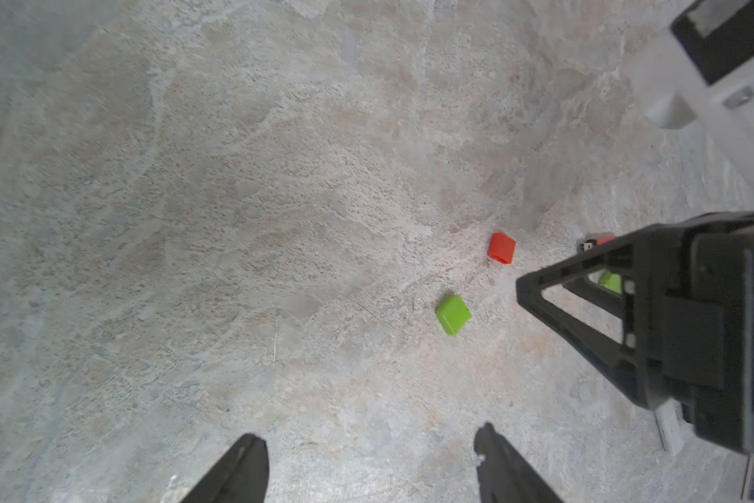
end effector advance needed to reach the green cap @ (453, 313): 10.7 centimetres
fingertip-to-green cap @ (453, 313) lateral offset: Right: 4.8 centimetres
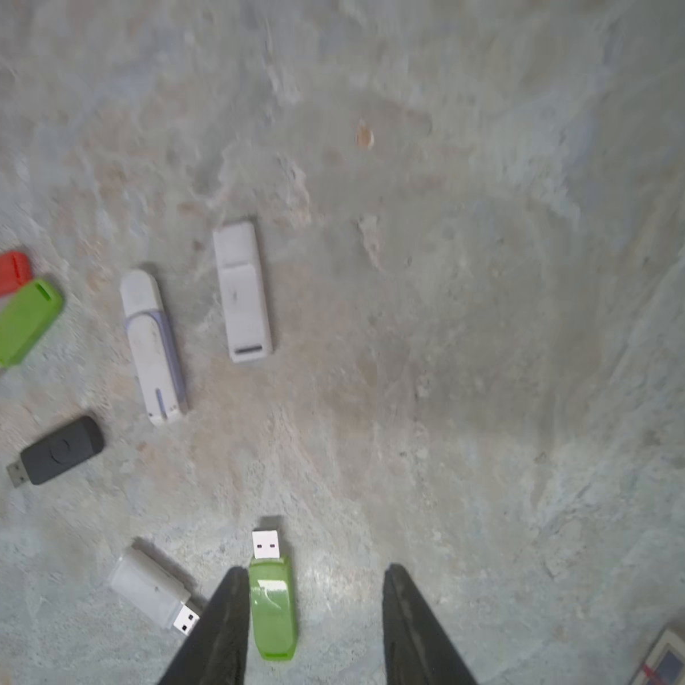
end effector advance needed to reach the slim green usb drive @ (272, 602): 5.1 centimetres
fingertip-to-slim green usb drive @ (272, 602) lateral offset: Left: 2.1 centimetres
